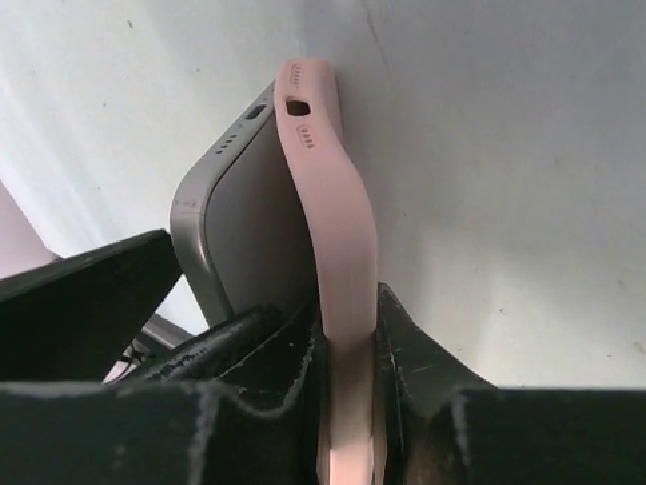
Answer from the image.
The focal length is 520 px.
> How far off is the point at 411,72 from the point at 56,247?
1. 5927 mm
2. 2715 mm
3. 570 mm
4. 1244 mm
3.
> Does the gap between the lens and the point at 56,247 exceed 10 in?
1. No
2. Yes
2.
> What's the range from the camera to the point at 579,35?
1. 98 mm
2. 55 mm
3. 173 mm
1.
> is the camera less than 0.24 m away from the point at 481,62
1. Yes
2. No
1.
